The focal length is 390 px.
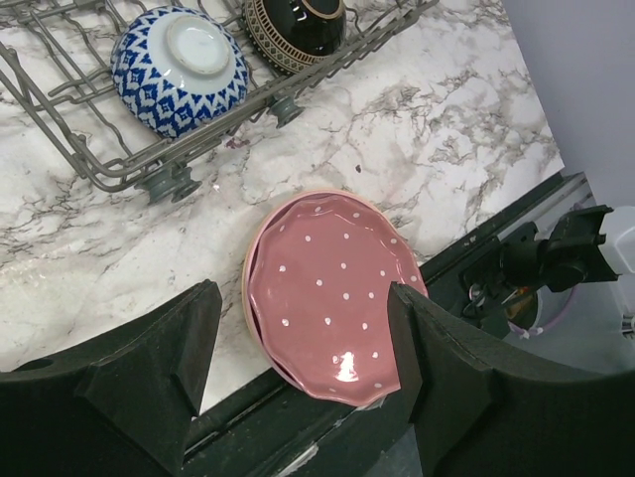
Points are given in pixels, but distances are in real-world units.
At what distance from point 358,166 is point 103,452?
0.415 m

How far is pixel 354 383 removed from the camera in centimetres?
35.3

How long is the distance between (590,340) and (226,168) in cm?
66.9

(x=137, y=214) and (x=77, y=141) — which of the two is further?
(x=137, y=214)

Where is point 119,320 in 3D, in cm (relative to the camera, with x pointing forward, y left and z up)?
(30.9, 16.1, -6.2)

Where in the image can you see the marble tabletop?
(427, 129)

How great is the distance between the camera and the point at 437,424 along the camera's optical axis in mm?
93

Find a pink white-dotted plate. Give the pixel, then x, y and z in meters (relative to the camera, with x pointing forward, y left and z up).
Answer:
[332, 298], at (0.373, -0.011, -0.053)

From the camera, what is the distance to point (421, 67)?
1.765 ft

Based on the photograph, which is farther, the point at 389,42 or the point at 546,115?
the point at 546,115

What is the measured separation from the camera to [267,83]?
1.307 ft

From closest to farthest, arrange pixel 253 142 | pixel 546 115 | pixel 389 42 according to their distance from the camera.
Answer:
pixel 253 142 → pixel 389 42 → pixel 546 115

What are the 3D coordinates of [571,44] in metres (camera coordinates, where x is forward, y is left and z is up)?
(0.647, -0.422, 0.334)

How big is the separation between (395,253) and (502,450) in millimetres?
368

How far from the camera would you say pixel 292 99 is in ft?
1.033

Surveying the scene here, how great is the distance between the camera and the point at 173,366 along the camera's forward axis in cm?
10.3

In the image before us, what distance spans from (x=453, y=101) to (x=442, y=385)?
55.8cm

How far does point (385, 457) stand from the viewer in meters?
0.417

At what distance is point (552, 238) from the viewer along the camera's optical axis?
480 mm
